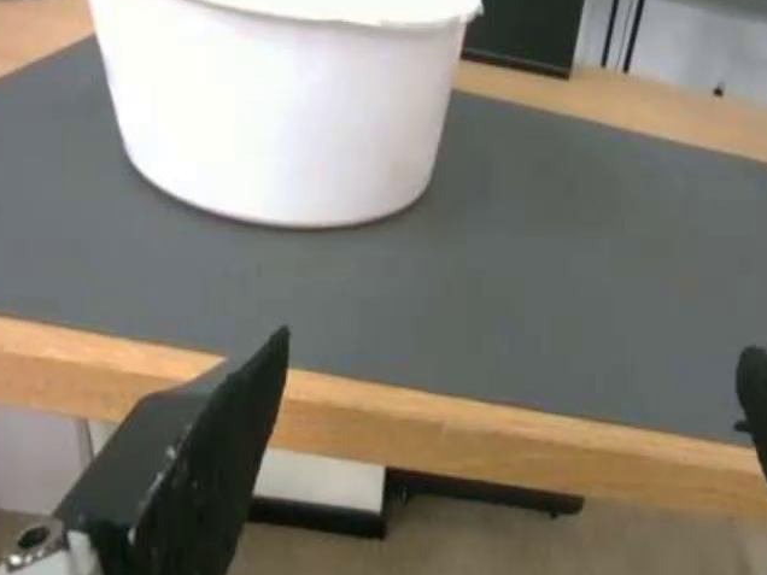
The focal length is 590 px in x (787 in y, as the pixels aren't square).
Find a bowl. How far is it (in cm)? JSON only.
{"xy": [274, 112], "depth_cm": 28.2}
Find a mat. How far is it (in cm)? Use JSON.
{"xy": [563, 257], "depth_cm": 36.9}
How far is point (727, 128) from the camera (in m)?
0.693
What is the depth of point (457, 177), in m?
0.421
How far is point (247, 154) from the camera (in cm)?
29.2
